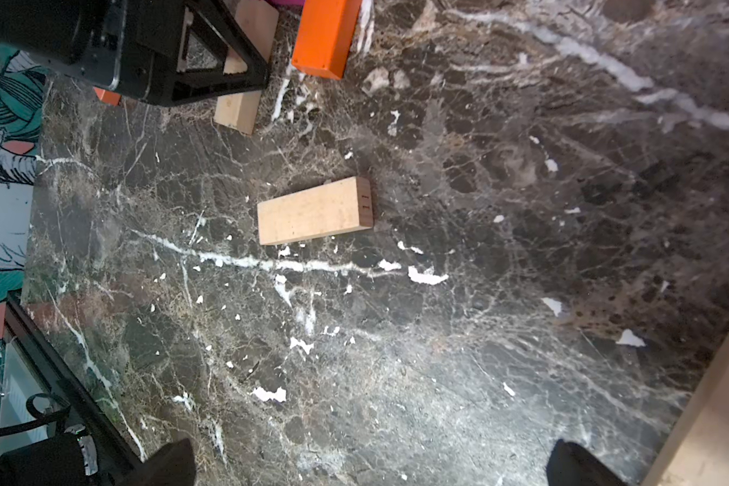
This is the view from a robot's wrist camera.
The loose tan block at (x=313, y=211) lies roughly 13.3 centimeters from the fingertips.
